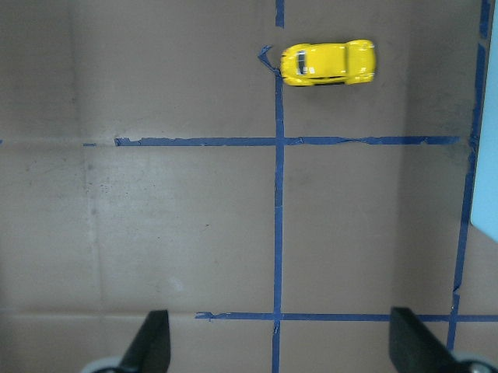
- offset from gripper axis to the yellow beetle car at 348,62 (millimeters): 98 to the right / 176 up
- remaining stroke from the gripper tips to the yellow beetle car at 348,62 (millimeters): 265
